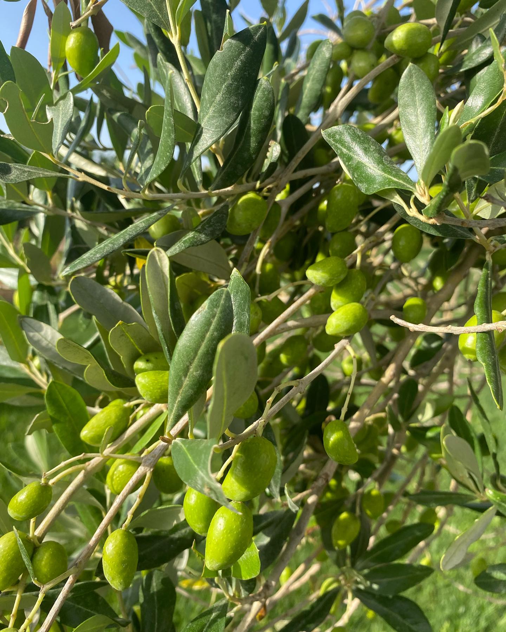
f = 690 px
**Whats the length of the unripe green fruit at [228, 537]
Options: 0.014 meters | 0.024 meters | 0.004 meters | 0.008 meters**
0.024 meters

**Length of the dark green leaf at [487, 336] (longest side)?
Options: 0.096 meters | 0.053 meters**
0.053 meters

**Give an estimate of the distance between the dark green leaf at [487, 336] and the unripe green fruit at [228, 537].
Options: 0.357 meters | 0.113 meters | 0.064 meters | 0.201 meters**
0.113 meters

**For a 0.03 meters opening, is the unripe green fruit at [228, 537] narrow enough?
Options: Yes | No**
Yes

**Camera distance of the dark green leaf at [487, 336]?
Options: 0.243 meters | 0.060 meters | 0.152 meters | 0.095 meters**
0.243 meters

